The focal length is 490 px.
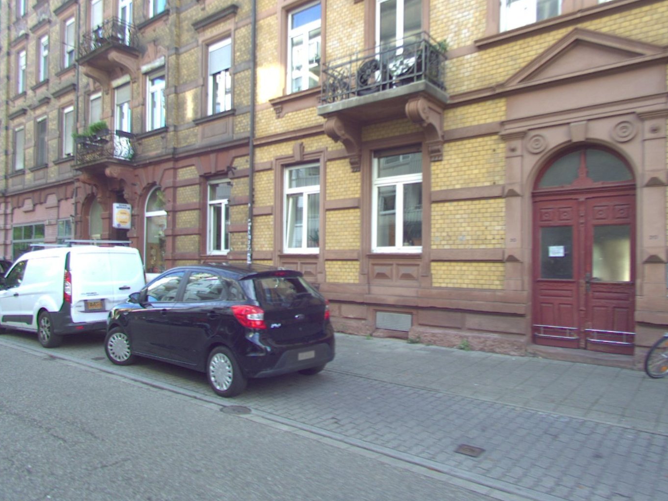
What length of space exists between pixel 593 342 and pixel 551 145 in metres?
3.08

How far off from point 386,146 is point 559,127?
3.14 meters

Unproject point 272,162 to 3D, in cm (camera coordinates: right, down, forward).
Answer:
(-148, -205, 1165)

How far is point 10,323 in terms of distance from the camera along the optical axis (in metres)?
9.44

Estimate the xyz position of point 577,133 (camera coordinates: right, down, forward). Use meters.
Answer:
(3.76, -1.76, 7.77)

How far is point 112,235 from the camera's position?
1616cm

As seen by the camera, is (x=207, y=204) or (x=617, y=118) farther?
(x=207, y=204)

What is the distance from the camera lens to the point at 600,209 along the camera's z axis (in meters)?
7.82

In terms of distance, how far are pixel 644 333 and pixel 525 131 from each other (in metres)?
3.49

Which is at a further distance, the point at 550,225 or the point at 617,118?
the point at 550,225

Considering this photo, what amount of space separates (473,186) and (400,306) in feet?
8.32

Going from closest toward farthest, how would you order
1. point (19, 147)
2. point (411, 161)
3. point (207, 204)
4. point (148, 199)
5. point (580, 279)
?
point (580, 279)
point (411, 161)
point (207, 204)
point (148, 199)
point (19, 147)

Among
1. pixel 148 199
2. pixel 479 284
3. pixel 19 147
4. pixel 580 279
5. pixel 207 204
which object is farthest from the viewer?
pixel 19 147

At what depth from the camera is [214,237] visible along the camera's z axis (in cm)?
1389

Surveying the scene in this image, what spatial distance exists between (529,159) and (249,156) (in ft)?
21.9

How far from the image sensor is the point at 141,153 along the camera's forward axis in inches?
587

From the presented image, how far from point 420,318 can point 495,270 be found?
1.61m

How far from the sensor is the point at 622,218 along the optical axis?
301 inches

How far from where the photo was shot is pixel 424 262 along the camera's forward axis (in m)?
9.29

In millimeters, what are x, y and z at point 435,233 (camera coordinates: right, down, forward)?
(1879, -301, 9166)

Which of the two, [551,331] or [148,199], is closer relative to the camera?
[551,331]

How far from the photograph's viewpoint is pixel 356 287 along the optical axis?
1013 cm

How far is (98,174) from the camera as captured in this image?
52.0 feet
